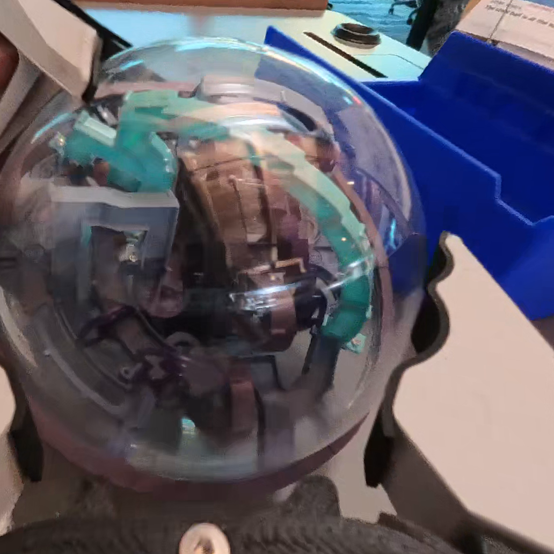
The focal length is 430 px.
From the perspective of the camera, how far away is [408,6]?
4.776 metres

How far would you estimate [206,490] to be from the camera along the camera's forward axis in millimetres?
123

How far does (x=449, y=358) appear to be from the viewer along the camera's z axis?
0.088 metres

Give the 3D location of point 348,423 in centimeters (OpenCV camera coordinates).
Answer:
(1.8, 4.1, 13.1)

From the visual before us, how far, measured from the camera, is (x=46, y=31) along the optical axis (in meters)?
0.104

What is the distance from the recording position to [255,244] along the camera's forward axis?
108mm

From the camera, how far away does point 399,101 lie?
48.5 cm

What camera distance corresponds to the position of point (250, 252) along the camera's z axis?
0.354 feet

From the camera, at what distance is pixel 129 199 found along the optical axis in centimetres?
10.4

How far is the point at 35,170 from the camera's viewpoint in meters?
0.107

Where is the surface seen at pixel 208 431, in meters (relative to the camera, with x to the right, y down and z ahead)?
(-0.019, 0.040, 0.115)

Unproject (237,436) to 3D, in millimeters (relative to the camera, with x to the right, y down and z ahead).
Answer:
(-12, 42, 116)
